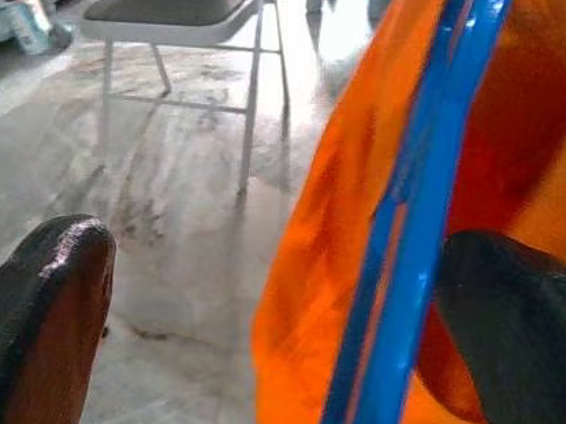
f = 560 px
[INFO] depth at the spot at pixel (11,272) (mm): 73
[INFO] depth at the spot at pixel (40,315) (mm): 67
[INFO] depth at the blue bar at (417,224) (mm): 92
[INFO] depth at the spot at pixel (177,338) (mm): 1051
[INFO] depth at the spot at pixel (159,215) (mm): 1318
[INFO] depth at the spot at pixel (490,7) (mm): 105
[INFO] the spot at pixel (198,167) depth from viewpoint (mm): 1459
